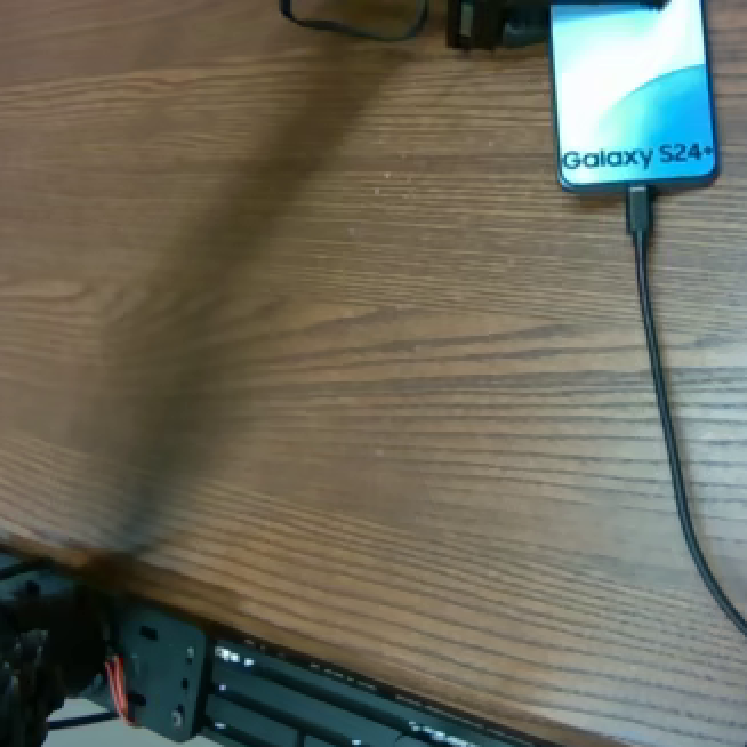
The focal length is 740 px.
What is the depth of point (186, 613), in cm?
46.5
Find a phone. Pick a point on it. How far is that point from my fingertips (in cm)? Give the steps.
Where the fingertips would meet: pixel (407, 680), depth ≈ 9.5 cm
Phone: pixel (631, 55), depth ≈ 36.1 cm
Ahead = object depth - fingertip depth = 36.1 - 9.5 = 26.6 cm
Right of the fingertips ≈ 10.9 cm
Down from the fingertips ≈ -20.7 cm
Straight-line distance = √(ahead² + right² + down²) = √(26.6² + 10.9² + (-20.7)²) = 35.4 cm
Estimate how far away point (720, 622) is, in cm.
33.1
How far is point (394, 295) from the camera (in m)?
0.43
